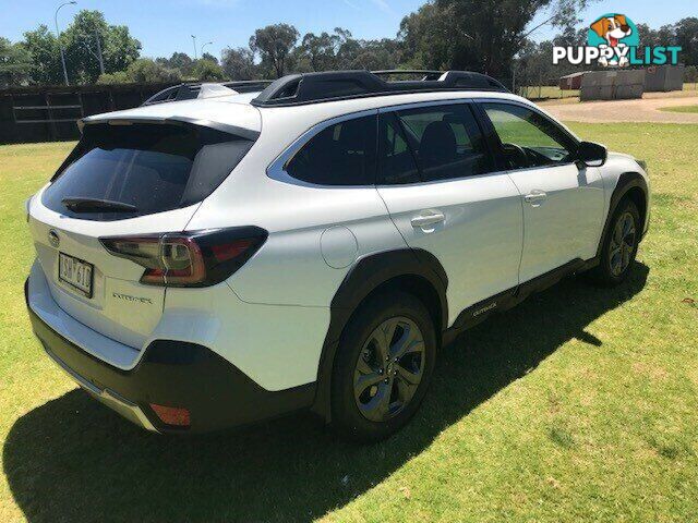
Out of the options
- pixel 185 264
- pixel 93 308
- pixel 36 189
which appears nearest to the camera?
pixel 185 264

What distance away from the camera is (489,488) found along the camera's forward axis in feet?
8.34

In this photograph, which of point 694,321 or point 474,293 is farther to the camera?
point 694,321

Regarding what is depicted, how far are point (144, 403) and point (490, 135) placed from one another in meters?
2.50

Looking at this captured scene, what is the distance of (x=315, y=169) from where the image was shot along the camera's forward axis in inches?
97.4

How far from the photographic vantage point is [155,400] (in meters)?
2.12

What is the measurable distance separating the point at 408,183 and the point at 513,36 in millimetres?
52959

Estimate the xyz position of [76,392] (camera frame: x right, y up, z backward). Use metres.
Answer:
(-1.72, -0.83, -3.45)

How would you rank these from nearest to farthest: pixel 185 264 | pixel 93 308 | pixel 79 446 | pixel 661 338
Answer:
1. pixel 185 264
2. pixel 93 308
3. pixel 79 446
4. pixel 661 338

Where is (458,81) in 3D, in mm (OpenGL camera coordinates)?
(691, 1137, -3439)

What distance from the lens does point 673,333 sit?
393cm

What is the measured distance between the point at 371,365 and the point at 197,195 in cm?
121

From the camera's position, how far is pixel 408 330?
286cm

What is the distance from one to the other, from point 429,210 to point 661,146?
45.6 feet

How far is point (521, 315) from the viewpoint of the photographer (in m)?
4.36

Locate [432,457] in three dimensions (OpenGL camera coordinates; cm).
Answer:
(42, -99, -277)

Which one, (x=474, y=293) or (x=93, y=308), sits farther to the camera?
(x=474, y=293)

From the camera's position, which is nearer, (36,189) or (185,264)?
(185,264)

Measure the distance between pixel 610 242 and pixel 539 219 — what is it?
50.7 inches

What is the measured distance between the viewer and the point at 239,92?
3529mm

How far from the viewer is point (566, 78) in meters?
70.2

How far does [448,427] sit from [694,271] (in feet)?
11.3

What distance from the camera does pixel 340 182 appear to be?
253 centimetres
